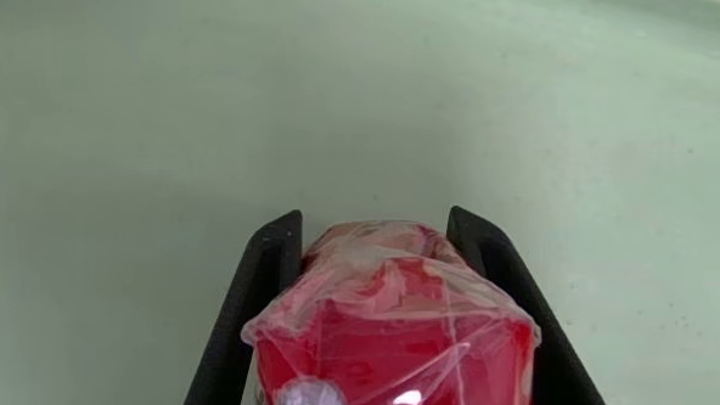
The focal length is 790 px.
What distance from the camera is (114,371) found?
0.519ft

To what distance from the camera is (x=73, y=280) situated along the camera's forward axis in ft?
0.518

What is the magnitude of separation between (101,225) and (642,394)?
11.5 centimetres

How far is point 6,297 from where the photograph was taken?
0.157 m

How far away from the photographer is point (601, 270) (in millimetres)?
161

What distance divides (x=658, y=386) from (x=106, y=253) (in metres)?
0.115

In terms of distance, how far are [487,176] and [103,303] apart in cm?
8.2

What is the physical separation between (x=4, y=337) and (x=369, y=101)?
0.089 meters

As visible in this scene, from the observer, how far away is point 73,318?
0.158 metres

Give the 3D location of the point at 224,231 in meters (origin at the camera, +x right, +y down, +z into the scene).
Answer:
(-0.028, 0.006, 0.159)

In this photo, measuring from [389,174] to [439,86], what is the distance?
2.0cm

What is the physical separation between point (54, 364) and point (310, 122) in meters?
0.073

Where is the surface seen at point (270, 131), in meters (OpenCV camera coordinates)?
(-0.018, -0.014, 0.159)

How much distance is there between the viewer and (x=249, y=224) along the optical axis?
0.159m

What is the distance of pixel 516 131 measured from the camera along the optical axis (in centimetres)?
16.0

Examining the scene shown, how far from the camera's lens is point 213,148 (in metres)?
0.159

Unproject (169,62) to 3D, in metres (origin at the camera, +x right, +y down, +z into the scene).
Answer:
(-0.038, -0.028, 0.158)

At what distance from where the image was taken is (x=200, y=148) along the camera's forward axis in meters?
0.159
